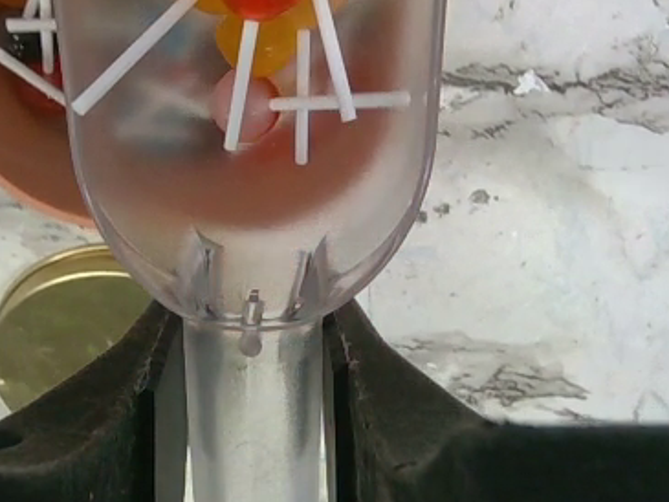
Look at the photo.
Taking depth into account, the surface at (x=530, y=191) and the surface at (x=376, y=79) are 11.1 centimetres apart.
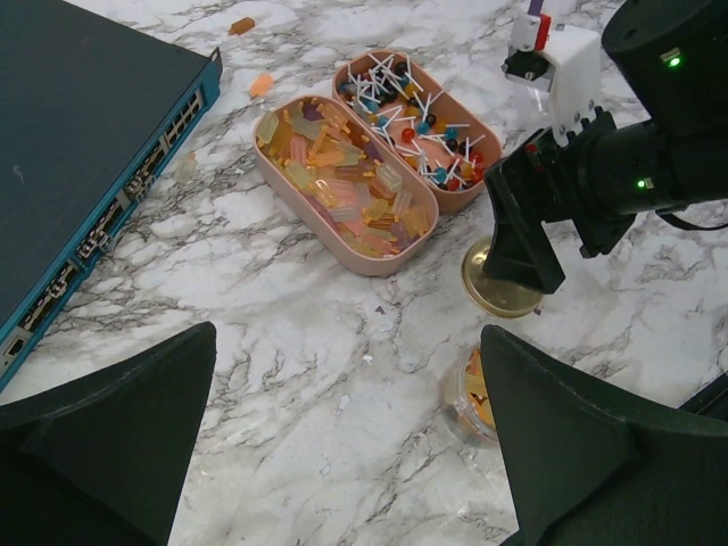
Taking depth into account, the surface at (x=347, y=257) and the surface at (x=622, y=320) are 28.0 centimetres apart.
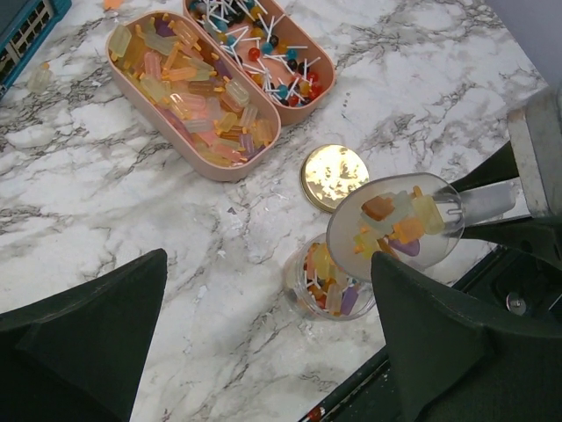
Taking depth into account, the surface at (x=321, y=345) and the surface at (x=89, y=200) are 27.2 centimetres apart.
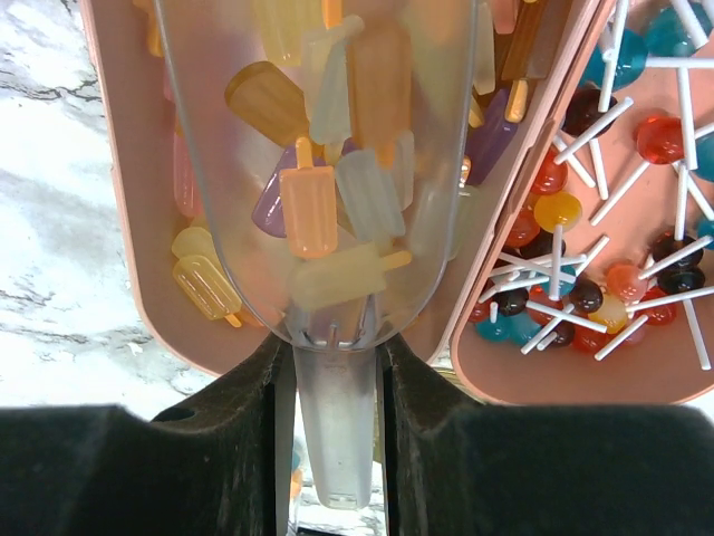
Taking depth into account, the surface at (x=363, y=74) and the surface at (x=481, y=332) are 12.0 centimetres apart.
